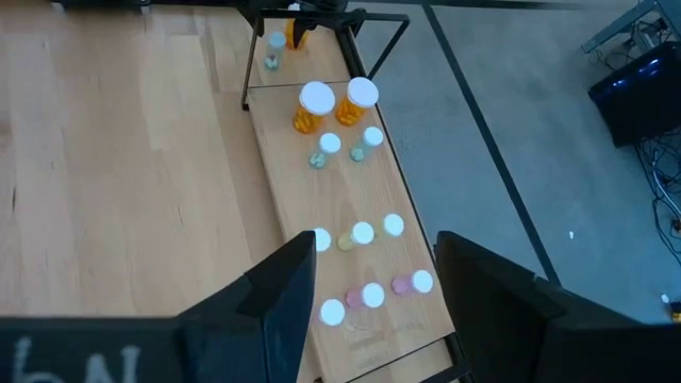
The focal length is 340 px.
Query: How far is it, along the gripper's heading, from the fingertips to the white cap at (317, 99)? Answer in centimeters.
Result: 35.5 cm
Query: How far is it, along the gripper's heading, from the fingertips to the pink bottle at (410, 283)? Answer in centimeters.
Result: 27.3 cm
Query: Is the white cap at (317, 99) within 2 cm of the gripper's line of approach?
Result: no
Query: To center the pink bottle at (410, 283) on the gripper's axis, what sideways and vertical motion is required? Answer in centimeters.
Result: right by 8.2 cm, down by 21.4 cm
